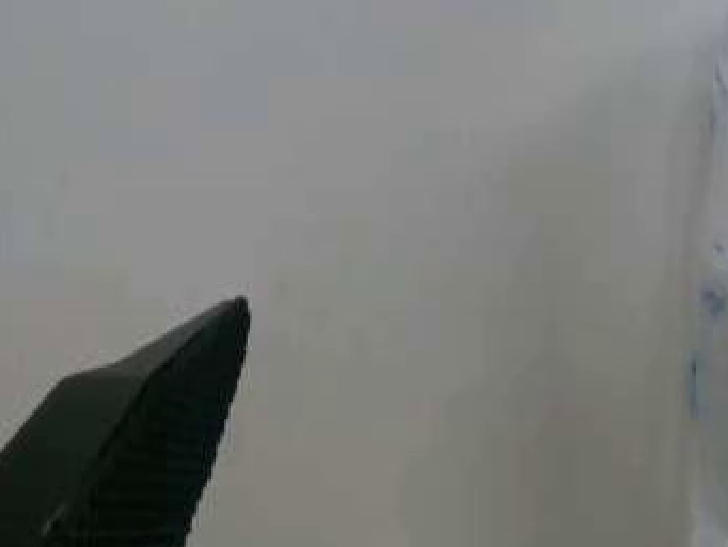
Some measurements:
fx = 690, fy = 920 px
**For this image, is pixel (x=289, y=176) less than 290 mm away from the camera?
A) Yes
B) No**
B

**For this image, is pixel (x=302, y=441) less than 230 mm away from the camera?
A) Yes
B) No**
B

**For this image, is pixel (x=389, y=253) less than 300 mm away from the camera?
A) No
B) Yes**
A

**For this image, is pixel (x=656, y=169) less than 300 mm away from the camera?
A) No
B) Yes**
A

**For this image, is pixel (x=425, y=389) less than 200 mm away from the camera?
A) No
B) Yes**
A

